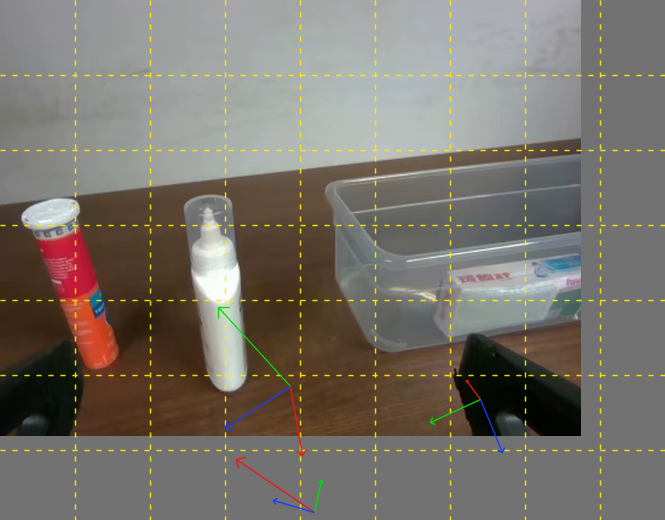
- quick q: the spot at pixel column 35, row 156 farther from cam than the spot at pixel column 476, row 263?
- Yes.
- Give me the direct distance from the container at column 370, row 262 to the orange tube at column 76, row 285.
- 20.5 cm.
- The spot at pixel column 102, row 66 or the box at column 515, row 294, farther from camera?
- The spot at pixel column 102, row 66.
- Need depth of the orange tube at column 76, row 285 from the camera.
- 26.7 cm.
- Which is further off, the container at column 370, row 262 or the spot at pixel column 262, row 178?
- The spot at pixel column 262, row 178.
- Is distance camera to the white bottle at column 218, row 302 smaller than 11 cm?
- No.
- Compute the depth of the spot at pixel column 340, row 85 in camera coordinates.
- 61.0 cm.
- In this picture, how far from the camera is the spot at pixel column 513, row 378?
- 7.6 cm.
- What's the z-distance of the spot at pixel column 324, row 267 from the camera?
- 42.2 cm.
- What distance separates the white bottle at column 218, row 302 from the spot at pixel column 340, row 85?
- 46.6 cm.
